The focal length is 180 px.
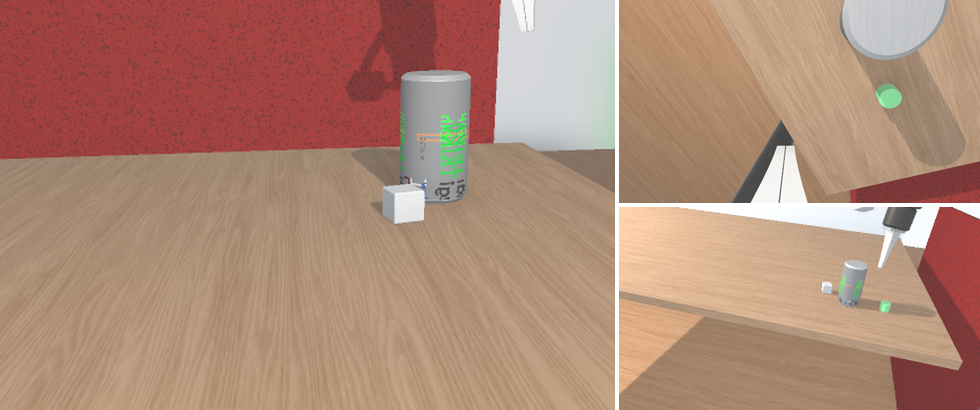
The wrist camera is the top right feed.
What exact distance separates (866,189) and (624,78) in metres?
1.954

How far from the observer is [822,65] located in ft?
0.856

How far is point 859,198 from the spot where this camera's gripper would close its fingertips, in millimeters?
483

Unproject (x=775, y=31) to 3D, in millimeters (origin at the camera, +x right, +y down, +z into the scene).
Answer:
(-33, -100, 255)

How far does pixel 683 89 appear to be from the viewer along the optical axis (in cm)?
141.4

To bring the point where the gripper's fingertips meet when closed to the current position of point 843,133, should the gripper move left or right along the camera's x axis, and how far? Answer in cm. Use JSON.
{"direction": "right", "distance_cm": 8.3}

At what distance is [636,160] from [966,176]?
2.577 meters

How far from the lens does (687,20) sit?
1192mm

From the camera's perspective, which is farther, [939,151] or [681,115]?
[681,115]

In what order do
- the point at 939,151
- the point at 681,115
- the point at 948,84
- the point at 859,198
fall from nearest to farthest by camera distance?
the point at 948,84, the point at 939,151, the point at 859,198, the point at 681,115

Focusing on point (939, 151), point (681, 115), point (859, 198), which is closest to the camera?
point (939, 151)

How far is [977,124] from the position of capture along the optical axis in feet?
0.826

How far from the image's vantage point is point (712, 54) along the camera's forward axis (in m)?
1.252

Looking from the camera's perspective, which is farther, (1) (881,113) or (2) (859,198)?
(2) (859,198)

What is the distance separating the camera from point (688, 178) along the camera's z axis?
1.818 metres

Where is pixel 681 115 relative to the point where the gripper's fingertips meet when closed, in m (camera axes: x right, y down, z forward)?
(-0.991, 0.082, 1.383)

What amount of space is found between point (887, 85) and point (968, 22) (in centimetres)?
11.1

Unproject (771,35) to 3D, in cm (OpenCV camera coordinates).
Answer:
(-4.0, -9.6, 25.8)

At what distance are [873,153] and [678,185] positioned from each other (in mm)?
2276

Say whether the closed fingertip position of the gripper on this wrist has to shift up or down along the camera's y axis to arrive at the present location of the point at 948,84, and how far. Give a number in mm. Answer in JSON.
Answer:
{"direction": "up", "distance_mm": 59}

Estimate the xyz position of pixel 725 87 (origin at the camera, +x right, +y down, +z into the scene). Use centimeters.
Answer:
(-55.3, -9.9, 133.7)

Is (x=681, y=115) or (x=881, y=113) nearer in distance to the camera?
(x=881, y=113)

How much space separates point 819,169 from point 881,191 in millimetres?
280

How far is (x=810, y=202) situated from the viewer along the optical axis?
5.325 feet

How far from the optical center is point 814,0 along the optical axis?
0.760 ft

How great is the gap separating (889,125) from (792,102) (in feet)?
0.514

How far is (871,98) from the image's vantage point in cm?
26.6
